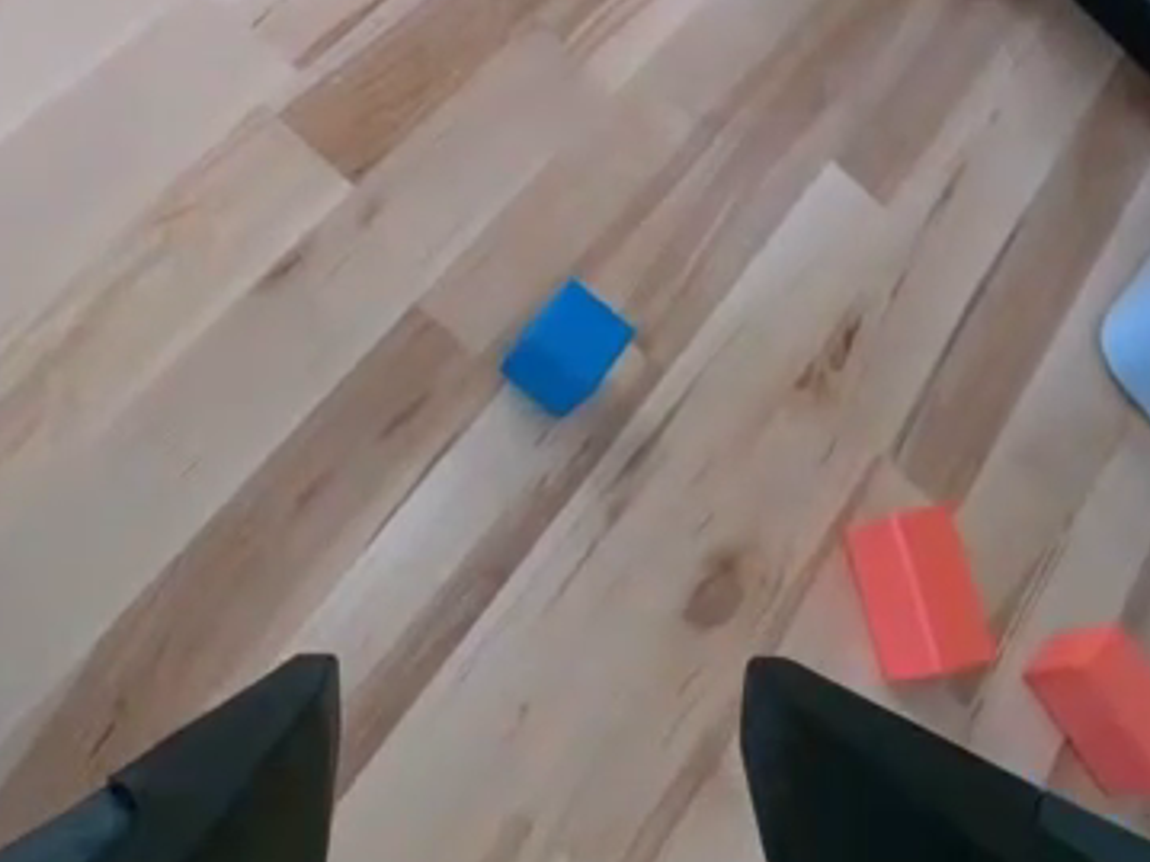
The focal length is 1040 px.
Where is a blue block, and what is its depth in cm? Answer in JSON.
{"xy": [568, 347], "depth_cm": 35.4}
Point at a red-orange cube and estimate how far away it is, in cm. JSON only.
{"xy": [1093, 680], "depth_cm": 39.1}
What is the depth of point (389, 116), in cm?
38.8
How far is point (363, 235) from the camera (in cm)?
37.3
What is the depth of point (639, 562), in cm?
37.6
